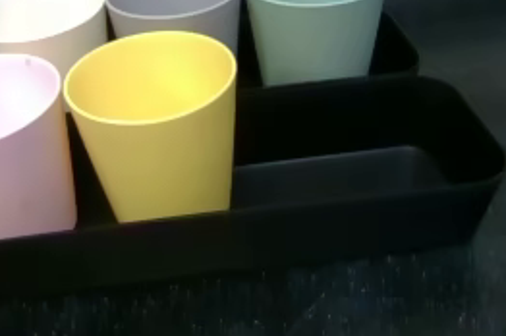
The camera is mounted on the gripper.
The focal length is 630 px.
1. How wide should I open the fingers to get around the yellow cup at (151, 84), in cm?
6.4 cm.
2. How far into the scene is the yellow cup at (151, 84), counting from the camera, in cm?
30.1 cm.
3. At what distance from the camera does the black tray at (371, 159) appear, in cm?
33.2 cm.
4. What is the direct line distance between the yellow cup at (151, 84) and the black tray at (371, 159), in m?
0.125 m.
